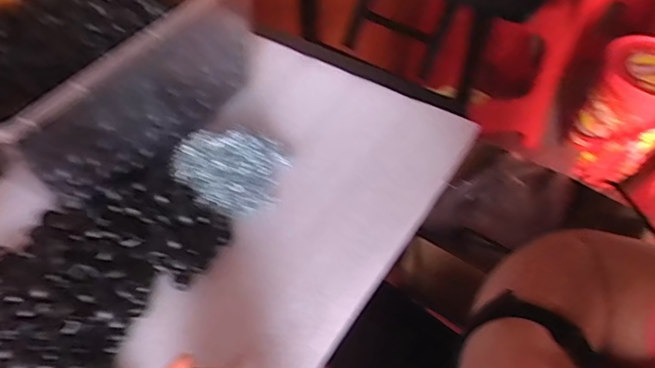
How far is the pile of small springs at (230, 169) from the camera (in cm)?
48.8
